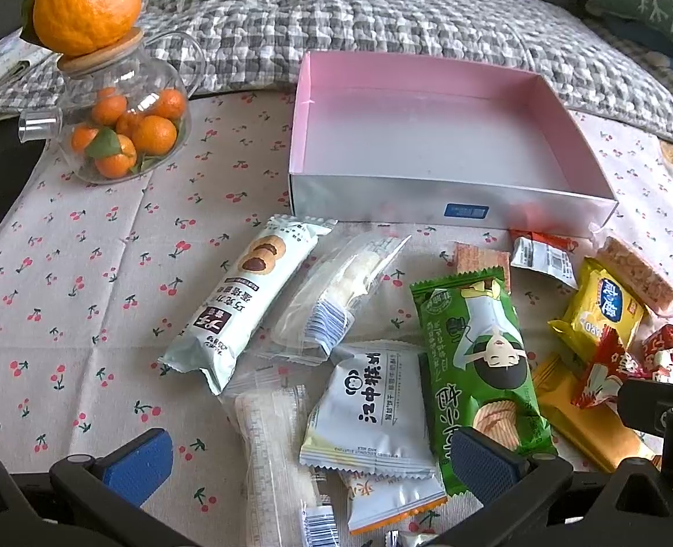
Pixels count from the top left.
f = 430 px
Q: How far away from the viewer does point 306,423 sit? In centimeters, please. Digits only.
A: 20
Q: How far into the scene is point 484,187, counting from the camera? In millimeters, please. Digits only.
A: 277
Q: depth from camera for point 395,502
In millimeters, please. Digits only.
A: 177
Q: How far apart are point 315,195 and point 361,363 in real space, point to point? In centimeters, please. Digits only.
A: 13
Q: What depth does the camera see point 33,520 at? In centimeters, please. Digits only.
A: 5
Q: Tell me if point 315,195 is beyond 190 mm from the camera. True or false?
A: true
